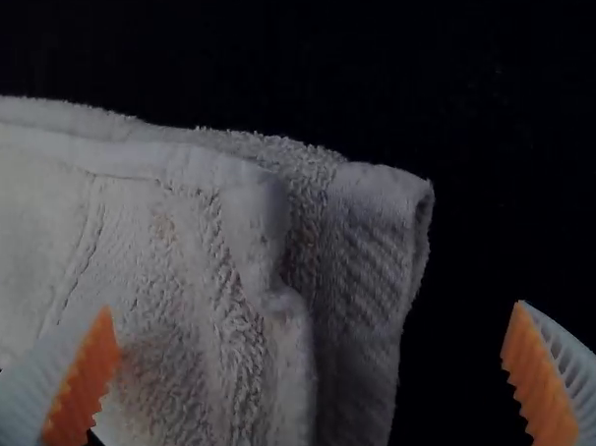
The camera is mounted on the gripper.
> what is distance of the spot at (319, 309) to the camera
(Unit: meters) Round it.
Maybe 0.12 m.
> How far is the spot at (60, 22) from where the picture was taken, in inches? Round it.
Looks like 8 in.
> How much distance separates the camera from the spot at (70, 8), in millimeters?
210 mm from the camera.
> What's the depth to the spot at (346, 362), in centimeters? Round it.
It's about 12 cm away.
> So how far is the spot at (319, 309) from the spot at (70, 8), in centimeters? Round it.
About 18 cm.
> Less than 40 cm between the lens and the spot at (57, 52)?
yep
